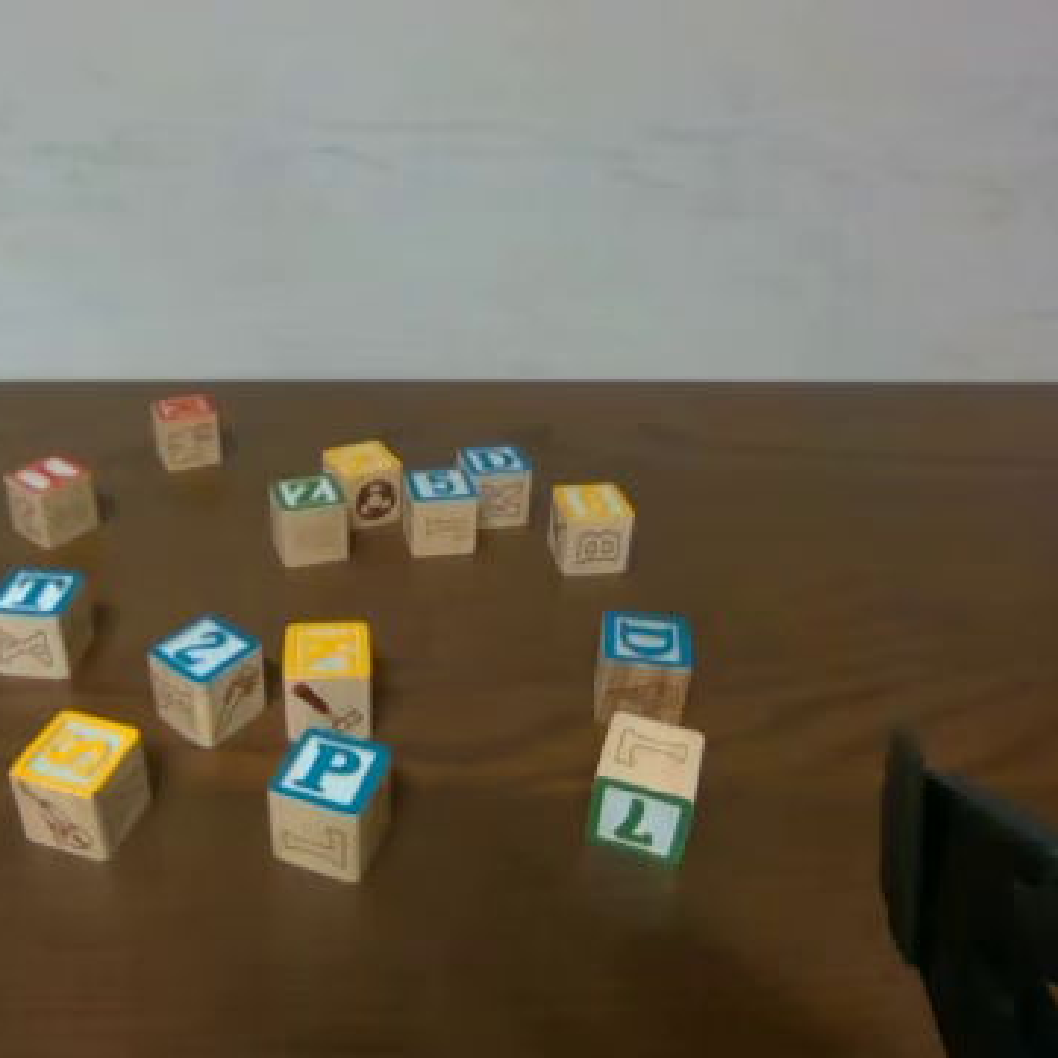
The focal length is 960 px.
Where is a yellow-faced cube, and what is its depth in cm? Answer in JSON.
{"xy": [589, 530], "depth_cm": 42.7}
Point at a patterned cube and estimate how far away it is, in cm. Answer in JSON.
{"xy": [204, 662], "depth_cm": 33.3}
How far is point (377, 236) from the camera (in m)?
0.581
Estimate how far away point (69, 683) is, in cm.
37.0
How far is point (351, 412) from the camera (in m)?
0.585
